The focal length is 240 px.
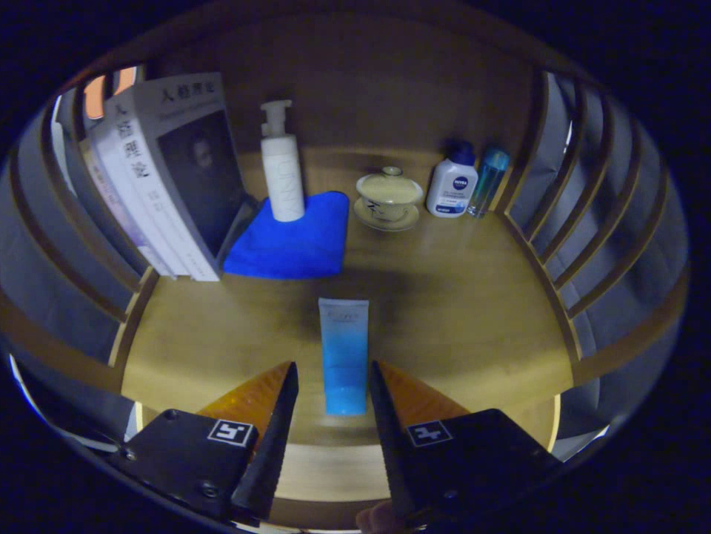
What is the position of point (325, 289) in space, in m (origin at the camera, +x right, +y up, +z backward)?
(-0.031, -0.027, -0.246)

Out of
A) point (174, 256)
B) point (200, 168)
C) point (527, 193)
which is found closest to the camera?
point (200, 168)

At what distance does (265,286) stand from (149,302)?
16.6 cm

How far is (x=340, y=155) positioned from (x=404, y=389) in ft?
0.998

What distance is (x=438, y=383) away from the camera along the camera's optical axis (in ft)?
0.589

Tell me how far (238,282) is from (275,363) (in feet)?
0.369

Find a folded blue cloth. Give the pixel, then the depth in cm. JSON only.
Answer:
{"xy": [295, 242], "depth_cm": 27.0}

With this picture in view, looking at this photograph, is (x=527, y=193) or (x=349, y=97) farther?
(x=527, y=193)

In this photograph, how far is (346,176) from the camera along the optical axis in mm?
312

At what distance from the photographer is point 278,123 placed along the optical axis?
7.95 inches

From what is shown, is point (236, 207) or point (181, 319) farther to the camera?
point (236, 207)

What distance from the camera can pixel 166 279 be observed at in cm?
23.6

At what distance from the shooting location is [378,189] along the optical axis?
26.3 centimetres

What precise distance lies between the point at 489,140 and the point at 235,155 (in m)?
0.363

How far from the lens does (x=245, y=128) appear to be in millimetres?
232

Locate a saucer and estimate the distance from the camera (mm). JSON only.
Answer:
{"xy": [387, 225], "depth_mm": 305}

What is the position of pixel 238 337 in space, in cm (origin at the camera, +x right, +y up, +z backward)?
(-11.2, -7.8, -20.1)

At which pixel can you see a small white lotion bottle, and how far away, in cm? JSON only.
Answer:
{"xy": [452, 186], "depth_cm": 29.0}

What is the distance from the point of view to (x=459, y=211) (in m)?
0.329

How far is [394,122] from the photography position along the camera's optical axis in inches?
9.76

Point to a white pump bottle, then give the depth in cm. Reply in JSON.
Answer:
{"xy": [282, 167], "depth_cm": 23.9}

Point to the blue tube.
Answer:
(343,357)

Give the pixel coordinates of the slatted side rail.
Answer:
[592, 222]
